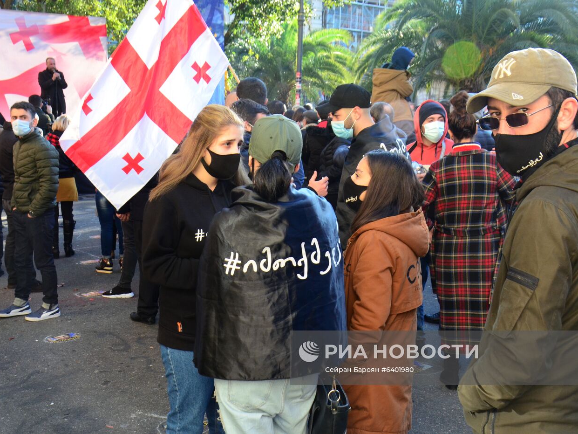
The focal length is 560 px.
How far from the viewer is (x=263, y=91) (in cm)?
571

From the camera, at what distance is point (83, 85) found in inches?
499

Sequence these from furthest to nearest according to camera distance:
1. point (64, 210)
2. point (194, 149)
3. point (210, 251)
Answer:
point (64, 210), point (194, 149), point (210, 251)

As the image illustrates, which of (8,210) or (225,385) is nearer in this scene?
(225,385)

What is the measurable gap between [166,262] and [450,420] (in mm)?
2332

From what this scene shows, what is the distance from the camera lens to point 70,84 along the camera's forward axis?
12.4m

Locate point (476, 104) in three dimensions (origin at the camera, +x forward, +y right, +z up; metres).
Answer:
(2.13, 0.71, 0.42)

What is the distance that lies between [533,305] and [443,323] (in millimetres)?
2721

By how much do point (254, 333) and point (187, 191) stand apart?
2.84ft

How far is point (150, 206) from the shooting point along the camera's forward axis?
261 cm

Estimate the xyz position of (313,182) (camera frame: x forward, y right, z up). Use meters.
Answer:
(3.95, 0.17, 0.24)

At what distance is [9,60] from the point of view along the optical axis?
11.6m

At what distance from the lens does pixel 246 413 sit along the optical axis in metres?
2.14

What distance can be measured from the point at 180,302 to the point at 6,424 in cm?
193

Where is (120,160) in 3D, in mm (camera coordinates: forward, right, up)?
(4346, -1294, 437)

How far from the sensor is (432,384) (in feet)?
14.2

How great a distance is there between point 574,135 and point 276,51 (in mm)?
26765

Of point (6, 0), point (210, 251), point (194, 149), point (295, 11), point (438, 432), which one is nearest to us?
point (210, 251)

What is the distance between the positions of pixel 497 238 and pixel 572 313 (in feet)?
8.34

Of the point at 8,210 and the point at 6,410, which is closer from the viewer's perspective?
the point at 6,410

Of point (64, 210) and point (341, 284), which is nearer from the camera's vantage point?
point (341, 284)

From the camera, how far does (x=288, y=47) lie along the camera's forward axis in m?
27.3

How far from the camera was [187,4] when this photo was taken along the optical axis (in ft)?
15.3
